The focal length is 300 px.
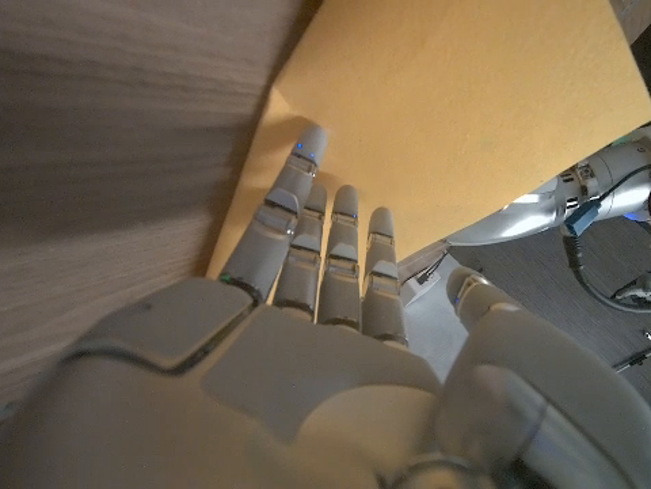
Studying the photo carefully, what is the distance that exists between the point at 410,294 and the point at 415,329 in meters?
0.079

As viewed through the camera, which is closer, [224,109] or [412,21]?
[412,21]

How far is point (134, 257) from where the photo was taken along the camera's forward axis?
17.7 cm

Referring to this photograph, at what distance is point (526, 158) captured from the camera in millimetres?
143

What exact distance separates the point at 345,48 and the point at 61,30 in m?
0.093

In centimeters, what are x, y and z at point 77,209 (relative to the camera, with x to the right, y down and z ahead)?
(-10.1, -1.3, 14.1)

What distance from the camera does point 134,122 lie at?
0.422 feet

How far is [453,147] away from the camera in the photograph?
150 millimetres

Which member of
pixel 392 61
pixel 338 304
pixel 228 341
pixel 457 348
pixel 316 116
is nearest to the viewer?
pixel 228 341

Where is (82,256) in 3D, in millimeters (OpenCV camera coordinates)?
(-112, 5, 158)

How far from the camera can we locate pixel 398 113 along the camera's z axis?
149 millimetres

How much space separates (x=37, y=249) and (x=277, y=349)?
0.443ft

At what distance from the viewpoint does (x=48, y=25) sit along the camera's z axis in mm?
98

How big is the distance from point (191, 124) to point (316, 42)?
0.208 ft

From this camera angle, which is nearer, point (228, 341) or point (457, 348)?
point (228, 341)

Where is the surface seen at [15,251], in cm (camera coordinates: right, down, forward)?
(-12.2, 0.3, 14.0)

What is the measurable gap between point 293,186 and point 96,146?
7.4cm

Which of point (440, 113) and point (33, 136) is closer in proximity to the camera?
point (33, 136)

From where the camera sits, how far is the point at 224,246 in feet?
0.662

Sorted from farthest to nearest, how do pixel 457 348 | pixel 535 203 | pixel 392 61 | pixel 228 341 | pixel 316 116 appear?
1. pixel 457 348
2. pixel 535 203
3. pixel 316 116
4. pixel 392 61
5. pixel 228 341

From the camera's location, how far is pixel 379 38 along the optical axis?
0.422 feet

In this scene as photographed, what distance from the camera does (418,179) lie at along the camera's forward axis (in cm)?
16.6
